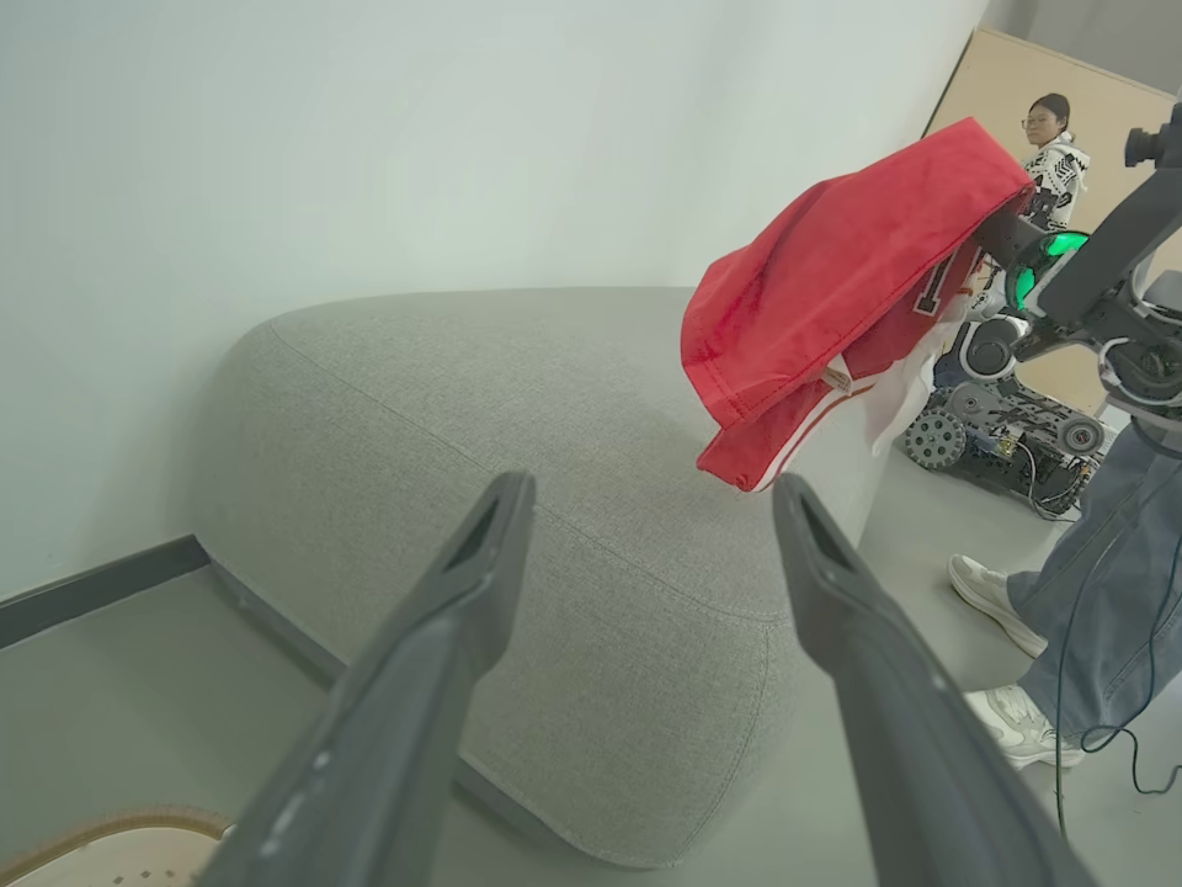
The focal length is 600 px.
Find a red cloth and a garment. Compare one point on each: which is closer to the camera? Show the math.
Red cloth: at (844, 279), depth ~ 31.7 cm
Garment: at (1112, 630), depth ~ 79.0 cm
Depths: 31.7 < 79.0
Closer: red cloth
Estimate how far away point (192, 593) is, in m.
0.60
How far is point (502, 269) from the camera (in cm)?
79.9
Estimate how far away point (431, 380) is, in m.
0.47
